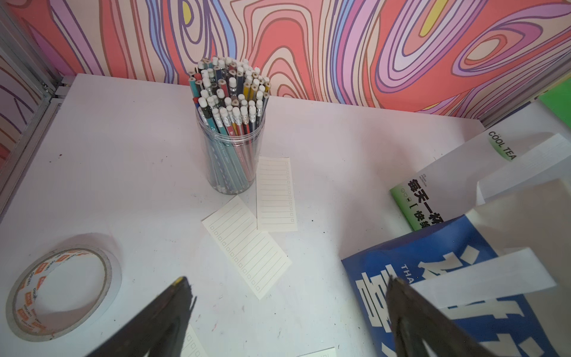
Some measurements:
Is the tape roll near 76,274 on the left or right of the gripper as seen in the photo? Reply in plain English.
To bring the tool in line with the tape roll near 76,274, nudge it left.
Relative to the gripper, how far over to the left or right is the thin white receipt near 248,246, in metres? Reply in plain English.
Lining my fingers up with the thin white receipt near 248,246 takes a sideways move of 0.060 metres to the left.
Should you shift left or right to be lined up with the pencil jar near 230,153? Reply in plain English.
For alignment with the pencil jar near 230,153, the direction of travel is left.
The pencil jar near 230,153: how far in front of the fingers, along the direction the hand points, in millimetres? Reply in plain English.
The gripper's remaining advance to be level with the pencil jar near 230,153 is 176 millimetres.
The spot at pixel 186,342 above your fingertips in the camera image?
No.
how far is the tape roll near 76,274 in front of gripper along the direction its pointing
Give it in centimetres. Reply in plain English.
Along the tool axis, the tape roll near 76,274 sits beyond the tool tip by 10.3 centimetres.
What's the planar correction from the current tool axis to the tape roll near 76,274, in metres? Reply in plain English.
In gripper coordinates, pointing the fingers straight at the tape roll near 76,274 calls for a shift of 0.255 metres to the left and 0.121 metres down.
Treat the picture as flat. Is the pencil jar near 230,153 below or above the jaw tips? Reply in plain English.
The pencil jar near 230,153 appears above the jaw tips in the picture.
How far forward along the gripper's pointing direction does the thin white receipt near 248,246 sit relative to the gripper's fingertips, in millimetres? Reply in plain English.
To be level with the thin white receipt near 248,246, the gripper must still advance 174 millimetres.
